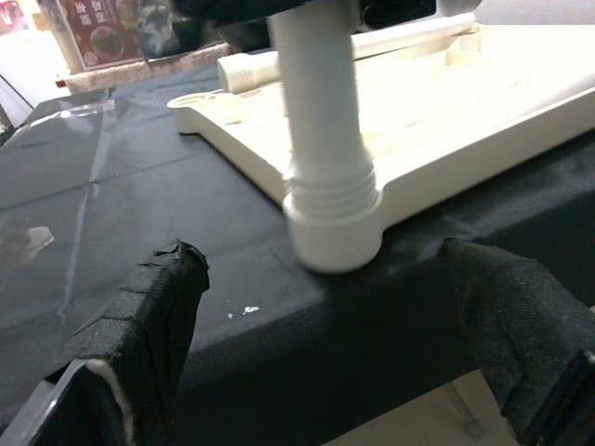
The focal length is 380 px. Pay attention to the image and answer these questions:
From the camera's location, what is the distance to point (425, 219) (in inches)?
8.94

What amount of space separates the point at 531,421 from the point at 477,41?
525mm

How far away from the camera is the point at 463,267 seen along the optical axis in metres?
0.093

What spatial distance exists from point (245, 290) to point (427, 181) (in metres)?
0.115

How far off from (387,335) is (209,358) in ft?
0.294

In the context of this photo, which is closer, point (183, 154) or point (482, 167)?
point (482, 167)

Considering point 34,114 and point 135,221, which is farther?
point 34,114

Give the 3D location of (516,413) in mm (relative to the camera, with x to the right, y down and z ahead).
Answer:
(40, 36, 72)

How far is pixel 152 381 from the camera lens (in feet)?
0.231

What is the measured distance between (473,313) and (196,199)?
0.880 feet

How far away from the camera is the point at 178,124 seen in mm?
478

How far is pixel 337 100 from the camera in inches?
6.09

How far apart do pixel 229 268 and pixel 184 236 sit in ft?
0.193

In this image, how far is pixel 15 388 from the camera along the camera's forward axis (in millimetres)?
178

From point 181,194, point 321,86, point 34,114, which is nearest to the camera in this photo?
point 321,86

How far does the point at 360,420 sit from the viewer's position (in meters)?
0.214

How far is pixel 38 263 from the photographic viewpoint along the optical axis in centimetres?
27.2

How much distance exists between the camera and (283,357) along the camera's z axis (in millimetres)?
182

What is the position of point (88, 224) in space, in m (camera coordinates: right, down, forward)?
(-0.174, 0.002, 0.312)

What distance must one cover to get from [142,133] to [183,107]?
8.9 cm

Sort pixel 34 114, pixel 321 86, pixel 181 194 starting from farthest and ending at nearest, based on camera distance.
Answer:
pixel 34 114 > pixel 181 194 > pixel 321 86

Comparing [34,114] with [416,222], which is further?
[34,114]

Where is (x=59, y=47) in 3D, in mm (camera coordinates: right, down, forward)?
(-705, -510, 1117)
